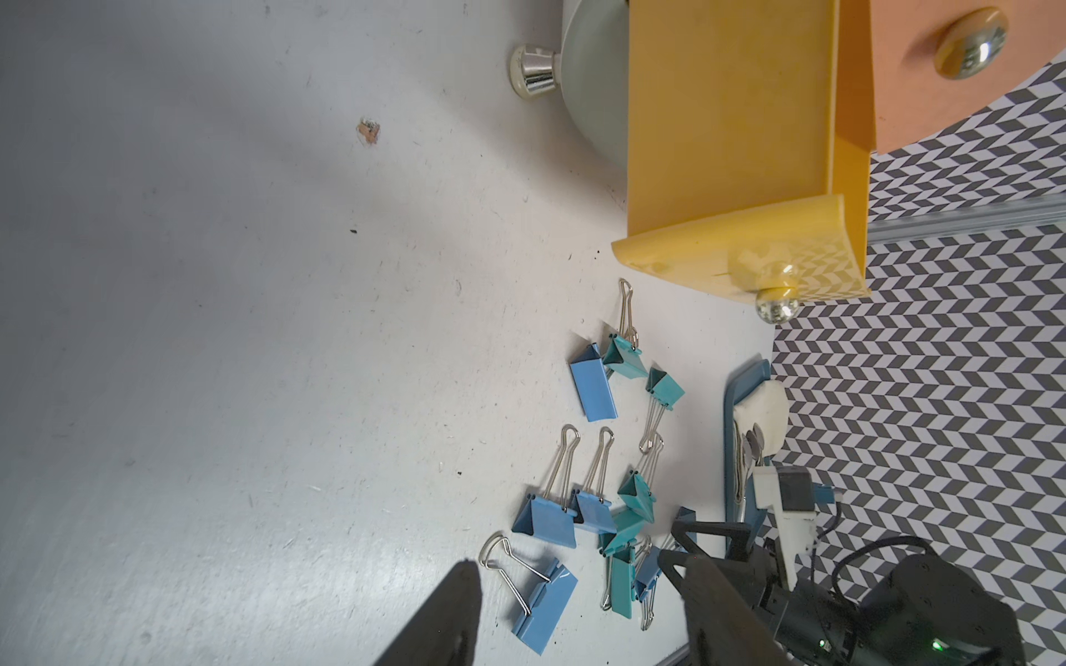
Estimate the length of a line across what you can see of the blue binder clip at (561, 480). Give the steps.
Physical span ≈ 8.2 cm
Edges: (542, 540), (577, 430)
Span in the image = √((577 - 542)² + (540 - 430)²) = 115 px
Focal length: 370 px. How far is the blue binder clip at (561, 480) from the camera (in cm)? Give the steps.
Depth = focal length × physical span / span in the image = 370 × 8.2 / 115 = 26.4 cm
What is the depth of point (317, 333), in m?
0.162
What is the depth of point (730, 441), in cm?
58.0
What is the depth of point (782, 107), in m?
0.119
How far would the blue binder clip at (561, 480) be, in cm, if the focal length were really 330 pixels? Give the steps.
Depth = focal length × physical span / span in the image = 330 × 8.2 / 115 = 23.5 cm
